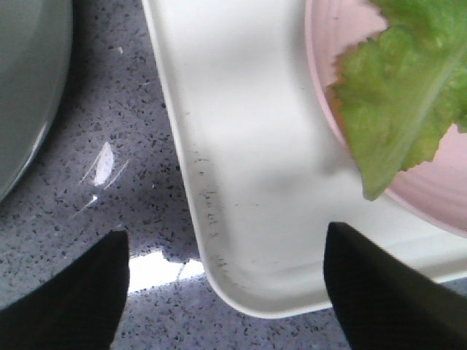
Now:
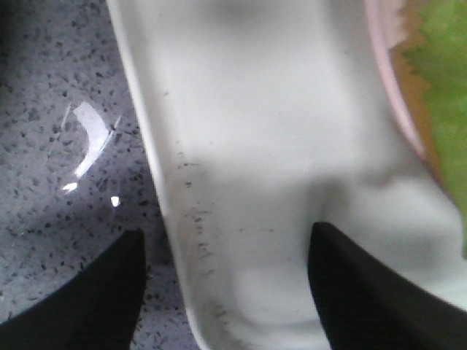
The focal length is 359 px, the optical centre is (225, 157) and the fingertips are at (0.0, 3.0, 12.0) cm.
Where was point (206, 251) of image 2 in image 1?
[212, 219]
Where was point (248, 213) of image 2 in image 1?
[241, 193]
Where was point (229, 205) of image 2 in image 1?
[228, 187]
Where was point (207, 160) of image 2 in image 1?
[213, 157]
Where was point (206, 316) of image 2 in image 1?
[213, 265]
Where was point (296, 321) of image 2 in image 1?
[275, 270]
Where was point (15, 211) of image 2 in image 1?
[80, 193]
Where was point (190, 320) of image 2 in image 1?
[205, 267]
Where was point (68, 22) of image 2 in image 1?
[124, 68]
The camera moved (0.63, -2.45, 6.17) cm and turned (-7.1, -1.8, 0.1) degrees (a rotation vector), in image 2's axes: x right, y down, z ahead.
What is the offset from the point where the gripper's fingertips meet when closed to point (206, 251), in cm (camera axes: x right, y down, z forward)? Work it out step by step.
Same point in image 1: (212, 219)
Lens distortion: small
Corrected for the turn = (212, 219) rotated by (7.1, 1.8, -0.1) degrees = (223, 174)
Parallax in y = 174 − 251 = -77 px
Pixels from centre = 174 − 157 = 17 px
Depth = (focal length × move down − pixels from centre × move ahead) ÷ parallax = (359 × (-2.45) − 17 × 6.17) ÷ (-77) = (-879.55 − 104.89) ÷ (-77) = -984.44 ÷ (-77) = 12.8 cm
Right of the camera = (x − centre x) × depth ÷ focal length = (206 − 225) × 12.8 ÷ 359 = -0.7 cm
Down from the camera = (y − centre y) × depth ÷ focal length = (251 − 157) × 12.8 ÷ 359 = 3.4 cm
From the fingertips = (right, down, depth) − fingertips = (-0.7, 3.4, 12.8) − (0.0, 3.0, 12.0) = (-0.7, 0.4, 0.8) cm
Between the fingers? maybe
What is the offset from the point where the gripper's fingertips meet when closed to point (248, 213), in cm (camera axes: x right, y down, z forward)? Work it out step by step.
Same point in image 1: (241, 193)
Lens distortion: small
Corrected for the turn = (241, 193) rotated by (7.1, 1.8, -0.1) degrees = (252, 148)
Parallax in y = 148 − 213 = -65 px
Pixels from centre = 148 − 157 = -9 px
Depth = (focal length × move down − pixels from centre × move ahead) ÷ parallax = (359 × (-2.45) − (-9) × 6.17) ÷ (-65) = (-879.55 − (-55.53)) ÷ (-65) = -824.02 ÷ (-65) = 12.7 cm
Right of the camera = (x − centre x) × depth ÷ focal length = (248 − 225) × 12.7 ÷ 359 = 0.8 cm
Down from the camera = (y − centre y) × depth ÷ focal length = (213 − 157) × 12.7 ÷ 359 = 2.0 cm
From the fingertips = (right, down, depth) − fingertips = (0.8, 2.0, 12.7) − (0.0, 3.0, 12.0) = (0.8, -1.0, 0.7) cm
Between the fingers? maybe
